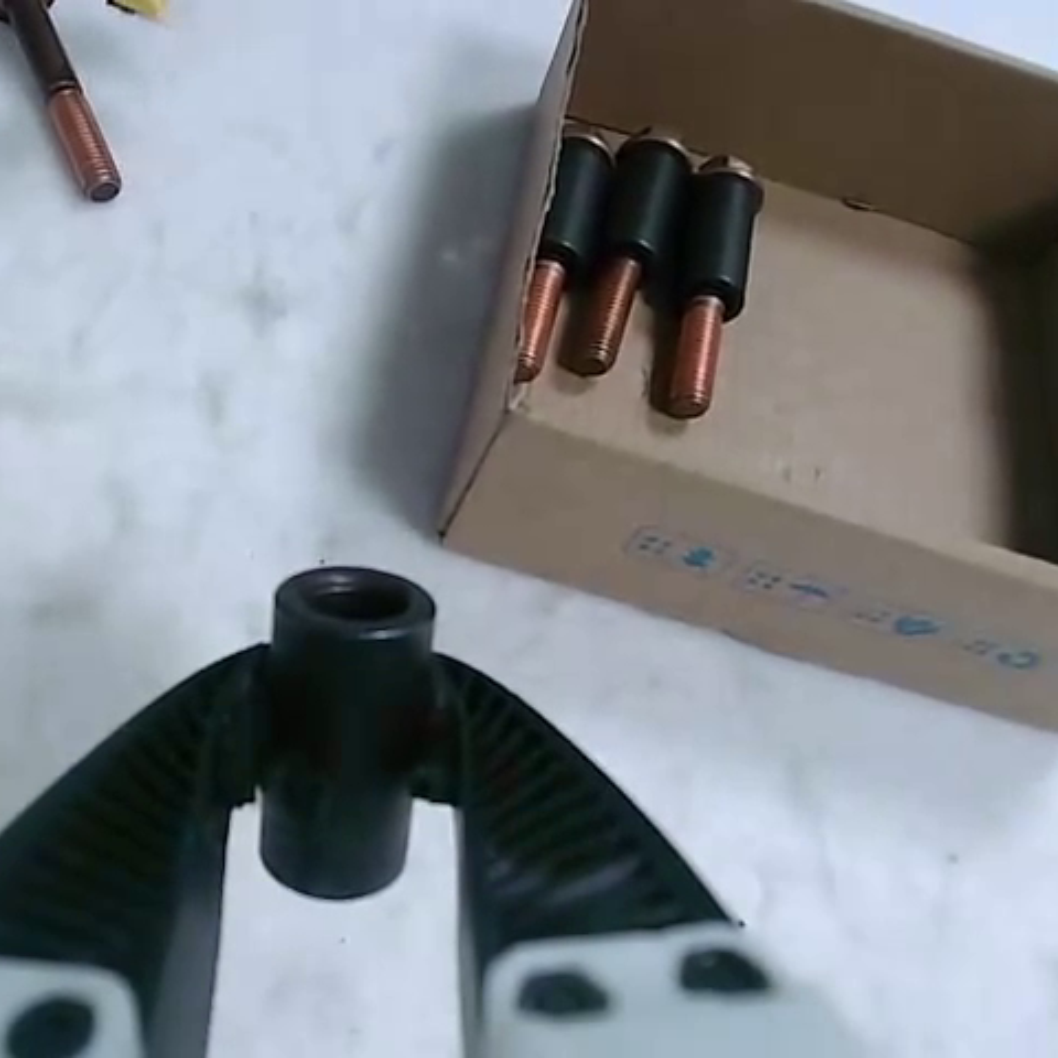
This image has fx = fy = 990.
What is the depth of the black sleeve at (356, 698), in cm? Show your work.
True span ~ 4.3 cm
Endpoints: (348, 898), (362, 568)
Span in the image = sqrt((362 - 348)**2 + (898 - 568)**2) = 330 px
Distance = focal length * true span / span in the image = 990 * 4.3 / 330 = 12.9 cm
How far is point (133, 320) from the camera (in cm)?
22.4
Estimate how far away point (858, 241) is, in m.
0.27
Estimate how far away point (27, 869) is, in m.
0.09
